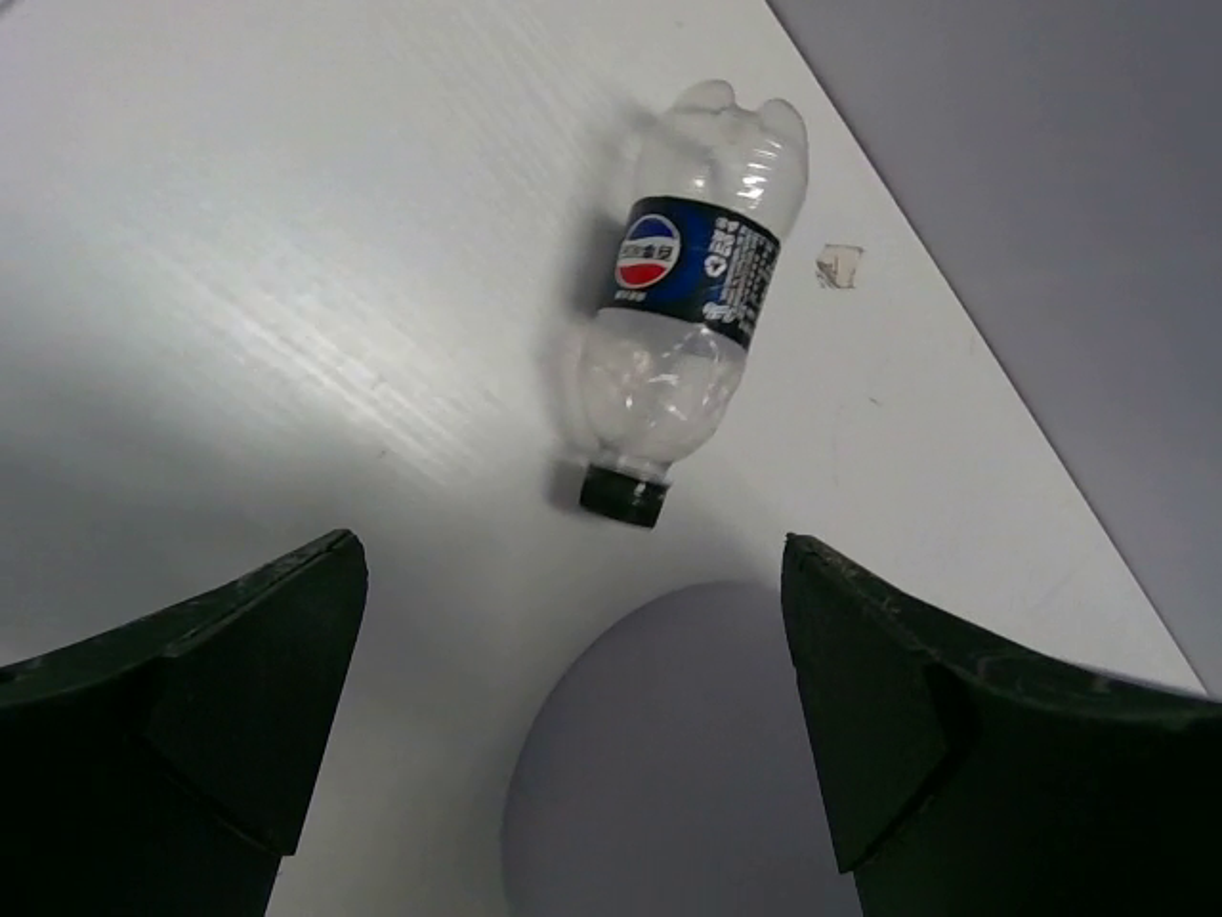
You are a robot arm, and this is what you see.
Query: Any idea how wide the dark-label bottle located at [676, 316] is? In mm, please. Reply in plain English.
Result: Roughly 52 mm.
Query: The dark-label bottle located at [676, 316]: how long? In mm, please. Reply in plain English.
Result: Around 152 mm, longest side.
